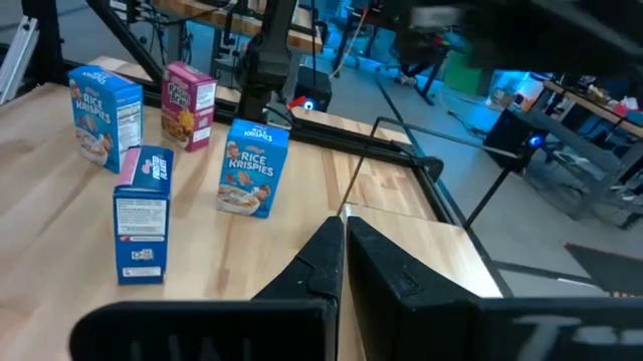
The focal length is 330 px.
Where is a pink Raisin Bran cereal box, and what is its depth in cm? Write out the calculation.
Location: (188, 85)
Edge pixels: (183, 147), (191, 67)
Size in the image = √((191 - 183)² + (147 - 67)²) = 80 px
Actual size ≈ 12.6 cm
Distance from the camera = focal length × actual size / size in the image = 330 × 12.6 / 80 = 52.0 cm
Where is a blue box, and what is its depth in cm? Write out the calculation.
Location: (257, 141)
Edge pixels: (223, 163), (279, 174)
Size in the image = √((279 - 223)² + (174 - 163)²) = 57 px
Actual size ≈ 7.0 cm
Distance from the camera = focal length × actual size / size in the image = 330 × 7.0 / 57 = 40.5 cm
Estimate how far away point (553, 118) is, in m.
3.323
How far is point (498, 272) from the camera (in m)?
1.919
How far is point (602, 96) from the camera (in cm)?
287.8
